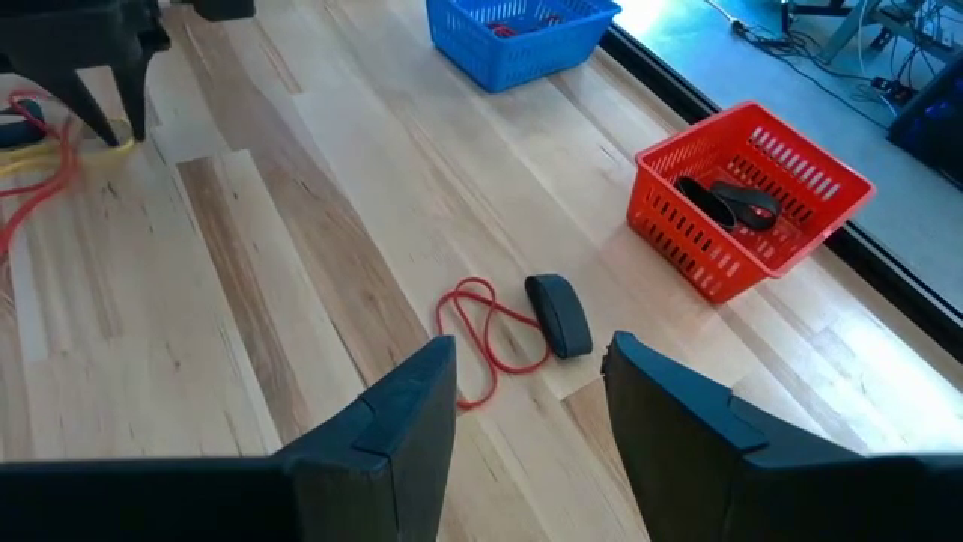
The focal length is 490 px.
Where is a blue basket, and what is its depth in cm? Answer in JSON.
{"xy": [557, 27], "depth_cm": 39.7}
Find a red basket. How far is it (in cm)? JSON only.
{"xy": [741, 149], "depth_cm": 39.6}
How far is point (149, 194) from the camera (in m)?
0.293
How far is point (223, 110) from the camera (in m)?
0.348
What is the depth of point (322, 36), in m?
0.425
